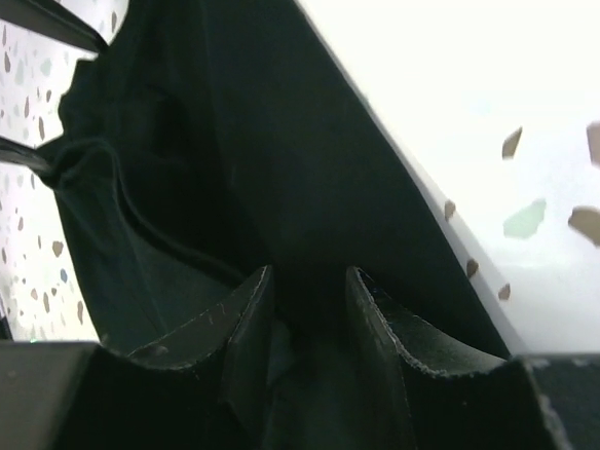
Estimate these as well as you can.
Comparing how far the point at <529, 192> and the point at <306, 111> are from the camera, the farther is the point at <306, 111>.
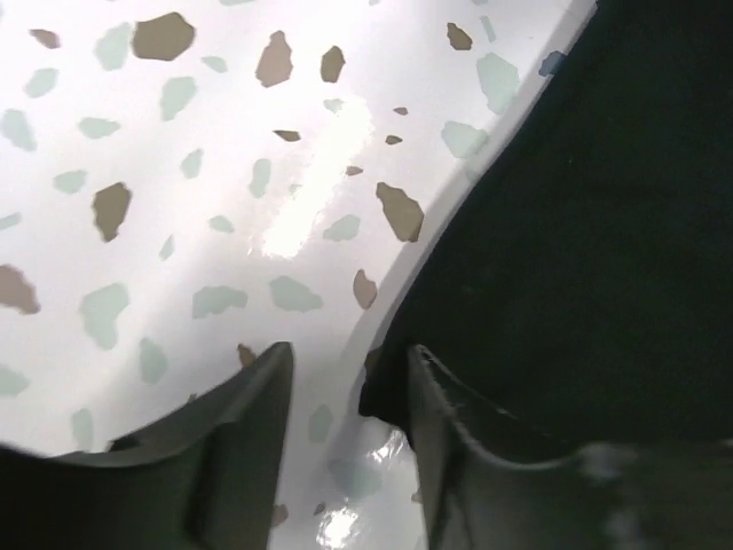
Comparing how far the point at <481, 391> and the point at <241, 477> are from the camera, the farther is the point at <481, 391>.
